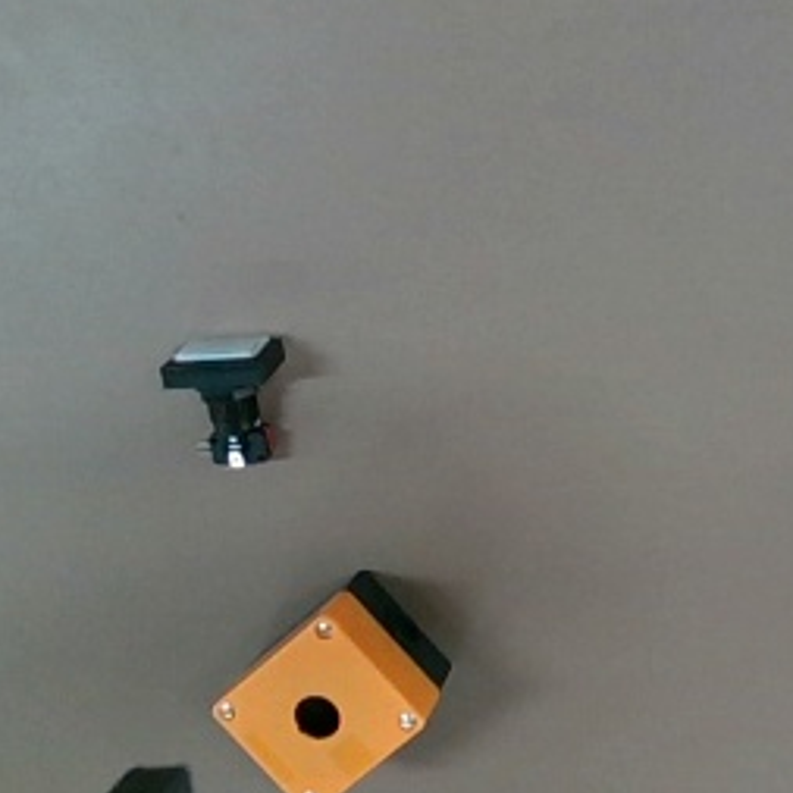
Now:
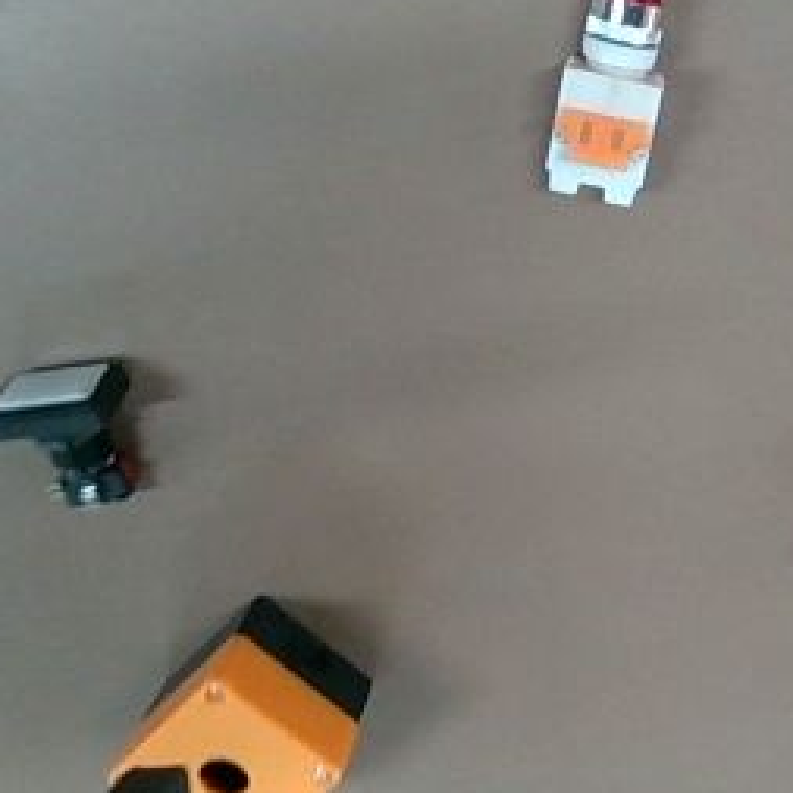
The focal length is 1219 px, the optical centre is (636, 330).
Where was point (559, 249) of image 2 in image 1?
[664, 268]
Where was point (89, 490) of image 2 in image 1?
[233, 450]
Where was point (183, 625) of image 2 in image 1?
[290, 594]
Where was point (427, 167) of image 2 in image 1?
[563, 188]
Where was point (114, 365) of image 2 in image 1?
[275, 339]
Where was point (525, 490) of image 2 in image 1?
[612, 484]
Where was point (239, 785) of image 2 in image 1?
[330, 725]
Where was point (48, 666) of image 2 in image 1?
[161, 625]
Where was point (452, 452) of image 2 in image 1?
[553, 444]
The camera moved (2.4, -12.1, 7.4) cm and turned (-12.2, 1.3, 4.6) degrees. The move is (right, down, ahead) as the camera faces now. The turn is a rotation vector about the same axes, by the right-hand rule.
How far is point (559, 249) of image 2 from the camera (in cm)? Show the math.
Same point in image 1: (664, 268)
Lens distortion: small
Corrected for the turn = (664, 268) rotated by (12.2, -1.3, -4.6) degrees = (621, 0)
Shift in y = 0 - 249 = -249 px
Pixels from centre = 0 - 330 = -330 px
Depth = (focal length × move down - pixels from centre × move ahead) / shift = (1219 × (-12.1) - (-330) × 7.4) / (-249) = (-14749.9 - (-2442)) / (-249) = -12307.9 / (-249) = 49.4 cm
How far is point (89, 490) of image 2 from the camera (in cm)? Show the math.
Same point in image 1: (233, 450)
Lens distortion: small
Corrected for the turn = (233, 450) rotated by (12.2, -1.3, -4.6) degrees = (203, 223)
Shift in y = 223 - 490 = -267 px
Pixels from centre = 223 - 330 = -107 px
Depth = (focal length × move down - pixels from centre × move ahead) / shift = (1219 × (-12.1) - (-107) × 7.4) / (-267) = (-14749.9 - (-791.8)) / (-267) = -13958.1 / (-267) = 52.3 cm
